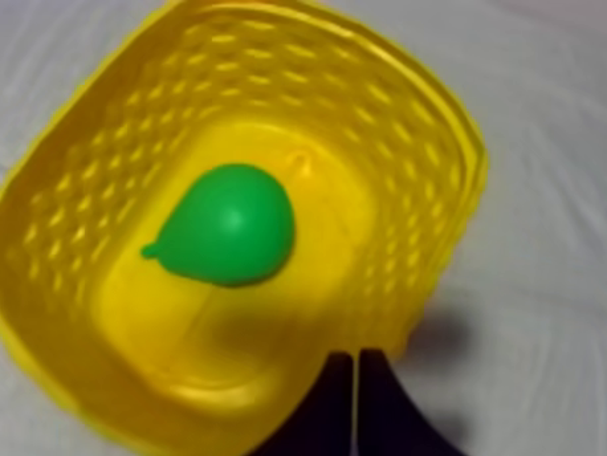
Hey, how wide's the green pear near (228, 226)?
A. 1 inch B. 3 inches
B
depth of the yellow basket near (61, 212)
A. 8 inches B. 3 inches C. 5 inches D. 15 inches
A
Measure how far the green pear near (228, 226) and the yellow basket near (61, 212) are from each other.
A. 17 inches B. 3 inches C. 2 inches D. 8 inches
B
